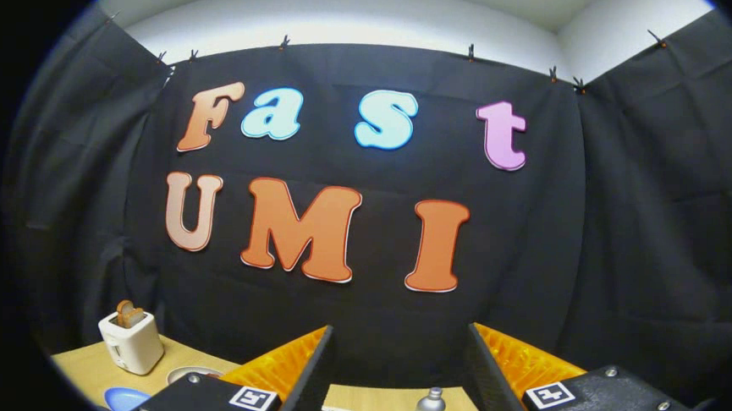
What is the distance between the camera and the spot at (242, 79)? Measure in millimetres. 882 millimetres
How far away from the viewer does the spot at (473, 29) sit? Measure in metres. 1.003 metres
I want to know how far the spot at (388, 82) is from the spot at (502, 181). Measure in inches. 20.4 inches
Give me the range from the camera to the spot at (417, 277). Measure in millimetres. 745 millimetres
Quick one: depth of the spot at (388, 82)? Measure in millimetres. 830 millimetres
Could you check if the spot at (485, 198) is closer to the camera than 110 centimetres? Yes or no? Yes
